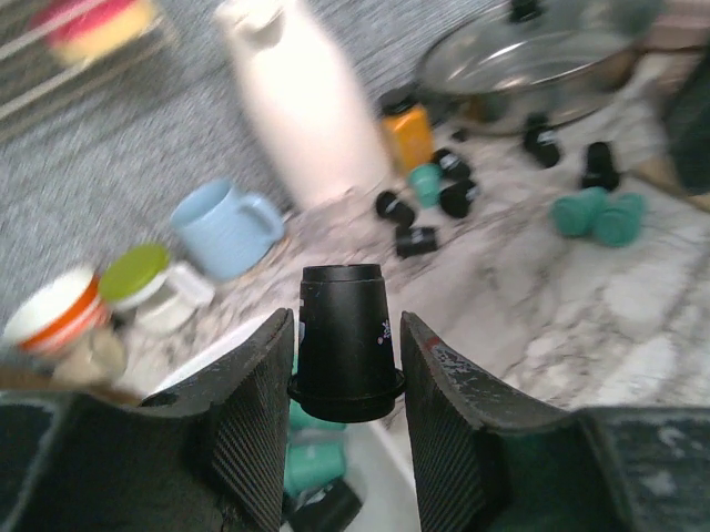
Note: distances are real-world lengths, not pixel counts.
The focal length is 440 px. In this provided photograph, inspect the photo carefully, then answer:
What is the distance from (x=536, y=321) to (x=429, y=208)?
18.9 centimetres

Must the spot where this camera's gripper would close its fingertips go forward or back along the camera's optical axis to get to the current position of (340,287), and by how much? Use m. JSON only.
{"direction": "back", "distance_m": 0.026}

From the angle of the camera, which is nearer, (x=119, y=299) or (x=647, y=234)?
(x=647, y=234)

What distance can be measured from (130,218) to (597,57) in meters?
0.642

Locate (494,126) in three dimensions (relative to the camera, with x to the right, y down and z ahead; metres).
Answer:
(0.164, -0.165, 0.507)

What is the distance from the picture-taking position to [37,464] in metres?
0.033

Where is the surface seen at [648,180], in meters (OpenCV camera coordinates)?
(0.266, -0.079, 0.390)

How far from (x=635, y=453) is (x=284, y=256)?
505mm

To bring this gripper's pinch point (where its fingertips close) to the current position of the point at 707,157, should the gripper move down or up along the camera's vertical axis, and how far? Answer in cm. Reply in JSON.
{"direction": "up", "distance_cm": 4.3}

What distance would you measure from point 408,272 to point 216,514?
369 millimetres

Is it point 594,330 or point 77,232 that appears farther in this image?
point 77,232

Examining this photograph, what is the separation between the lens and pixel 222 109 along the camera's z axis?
1.806 feet

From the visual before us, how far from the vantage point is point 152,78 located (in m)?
0.500

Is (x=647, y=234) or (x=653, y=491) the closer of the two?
(x=653, y=491)

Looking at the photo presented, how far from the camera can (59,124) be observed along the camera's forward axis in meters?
0.481

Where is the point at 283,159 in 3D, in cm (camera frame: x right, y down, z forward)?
(-7.9, -12.0, 48.0)

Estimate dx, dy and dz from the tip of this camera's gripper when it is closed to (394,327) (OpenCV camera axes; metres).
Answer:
(0.042, 0.036, 0.241)

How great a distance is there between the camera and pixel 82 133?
495 millimetres

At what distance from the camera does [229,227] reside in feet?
1.591

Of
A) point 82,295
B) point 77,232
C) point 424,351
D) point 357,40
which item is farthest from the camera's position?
point 357,40

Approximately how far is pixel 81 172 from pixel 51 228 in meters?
0.082

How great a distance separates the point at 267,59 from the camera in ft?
1.335

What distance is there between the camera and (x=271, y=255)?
0.531 m

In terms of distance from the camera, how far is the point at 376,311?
0.127m

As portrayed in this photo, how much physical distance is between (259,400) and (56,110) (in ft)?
1.743

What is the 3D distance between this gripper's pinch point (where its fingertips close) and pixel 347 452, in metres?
0.209

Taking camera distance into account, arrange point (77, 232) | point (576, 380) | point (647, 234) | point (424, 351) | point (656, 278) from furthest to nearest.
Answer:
point (77, 232) → point (647, 234) → point (656, 278) → point (576, 380) → point (424, 351)
